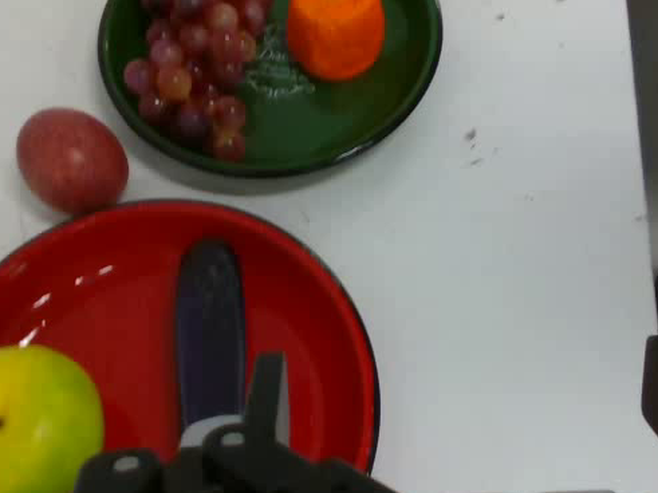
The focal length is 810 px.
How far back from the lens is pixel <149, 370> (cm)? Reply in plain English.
The range from the camera to pixel <149, 370> is 46.1 centimeters.

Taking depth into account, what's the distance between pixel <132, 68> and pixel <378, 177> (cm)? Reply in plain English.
Taking depth into account, pixel <132, 68> and pixel <378, 177> are 16.9 centimeters apart.

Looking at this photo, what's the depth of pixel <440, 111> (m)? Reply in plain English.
The distance from the camera to pixel <440, 111> is 0.541 meters.

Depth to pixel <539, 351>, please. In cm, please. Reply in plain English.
Seen from the camera, pixel <539, 351> lies at a depth of 46.5 centimeters.

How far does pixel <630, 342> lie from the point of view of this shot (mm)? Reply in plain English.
The distance between the lens and pixel <630, 342> is 467 millimeters.

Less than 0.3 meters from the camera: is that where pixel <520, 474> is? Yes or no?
no

